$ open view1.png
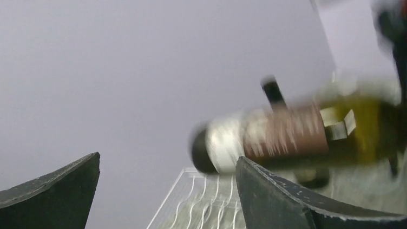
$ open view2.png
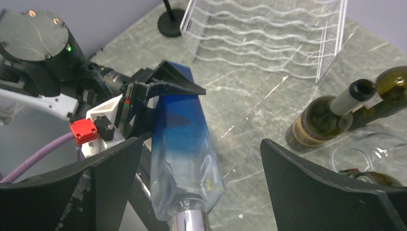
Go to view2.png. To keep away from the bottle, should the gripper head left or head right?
Left.
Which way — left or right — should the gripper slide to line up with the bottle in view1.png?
Right.
